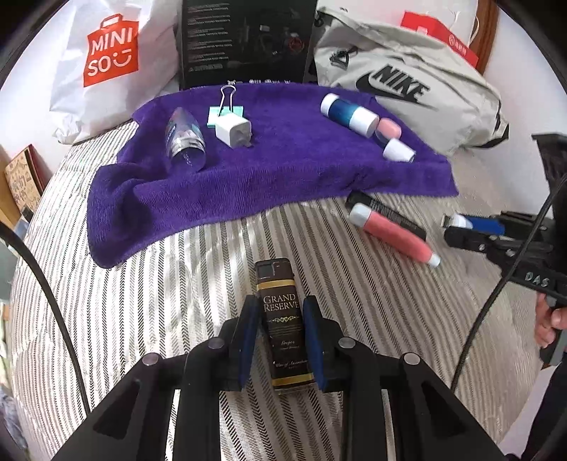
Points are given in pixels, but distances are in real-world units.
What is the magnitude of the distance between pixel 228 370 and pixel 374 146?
275mm

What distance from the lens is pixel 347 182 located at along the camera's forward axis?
0.548 feet

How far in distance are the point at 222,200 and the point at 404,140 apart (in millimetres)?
251

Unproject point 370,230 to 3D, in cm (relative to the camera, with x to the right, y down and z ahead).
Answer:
(7.0, -1.2, 15.8)

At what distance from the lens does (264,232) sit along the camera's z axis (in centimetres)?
15.6

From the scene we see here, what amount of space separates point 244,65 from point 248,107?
107mm

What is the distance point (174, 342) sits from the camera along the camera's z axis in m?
0.109

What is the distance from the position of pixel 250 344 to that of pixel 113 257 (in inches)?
4.49

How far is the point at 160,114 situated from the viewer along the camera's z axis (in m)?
0.202

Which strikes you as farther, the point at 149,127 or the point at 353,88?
the point at 353,88

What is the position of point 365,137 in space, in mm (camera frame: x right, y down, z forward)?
(109, -139, 239)

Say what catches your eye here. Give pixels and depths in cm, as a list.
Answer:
- purple towel [269,170]: 14.0 cm

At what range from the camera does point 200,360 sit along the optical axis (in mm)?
65

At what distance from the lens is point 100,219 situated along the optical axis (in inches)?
3.96

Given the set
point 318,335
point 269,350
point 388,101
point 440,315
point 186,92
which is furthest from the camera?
point 388,101

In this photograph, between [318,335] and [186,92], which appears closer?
[318,335]

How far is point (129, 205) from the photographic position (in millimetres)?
116

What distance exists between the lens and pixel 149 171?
0.490 feet
